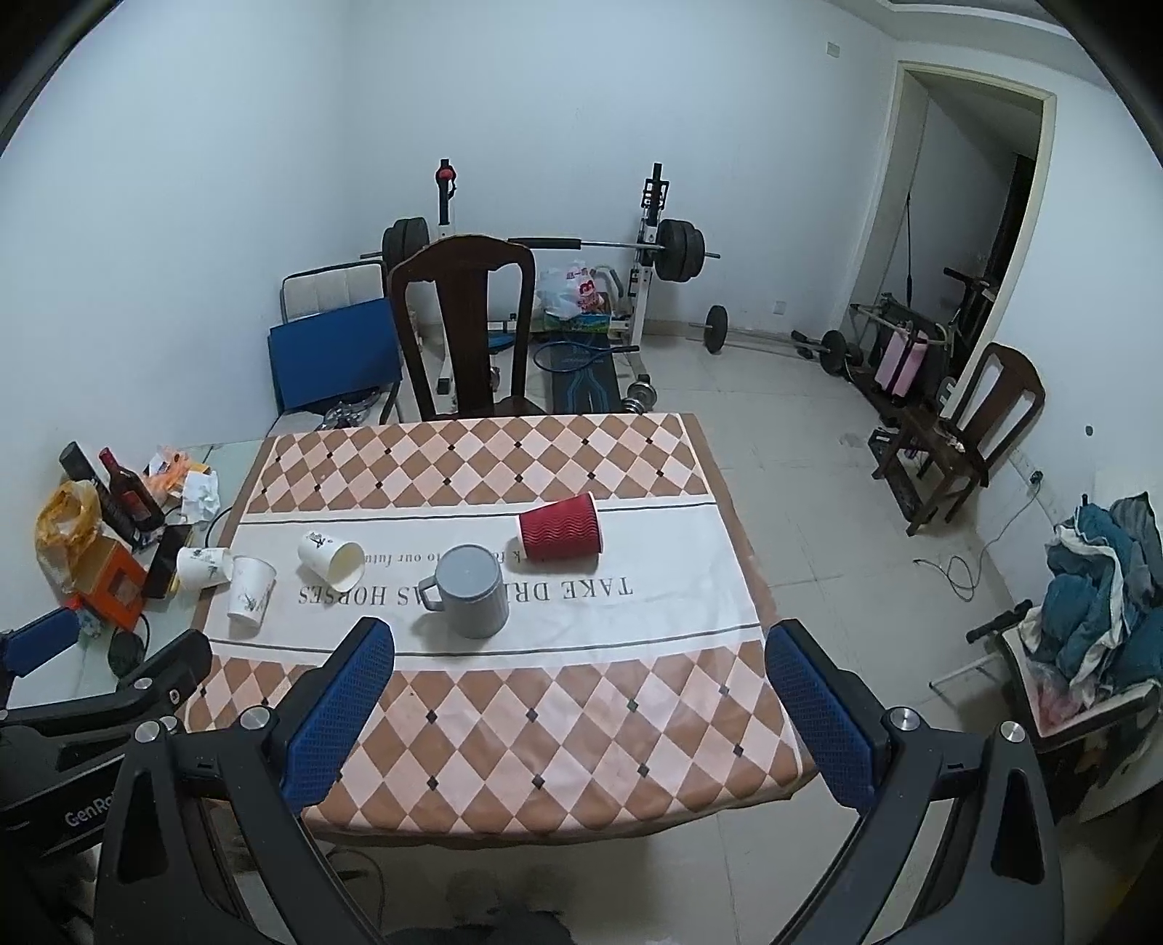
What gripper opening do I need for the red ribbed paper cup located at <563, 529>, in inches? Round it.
about 4 inches

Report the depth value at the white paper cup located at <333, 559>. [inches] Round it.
about 21 inches

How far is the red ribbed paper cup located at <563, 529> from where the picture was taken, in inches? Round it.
about 23 inches

